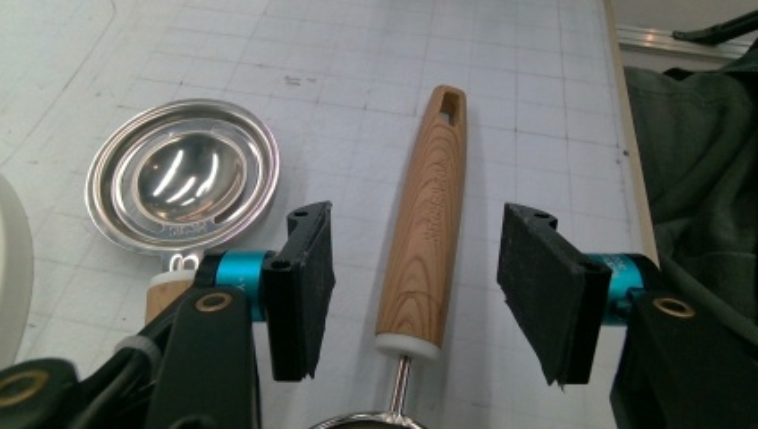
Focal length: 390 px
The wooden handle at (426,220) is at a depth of 13.2 cm.
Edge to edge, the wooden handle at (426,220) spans 2.1 cm.
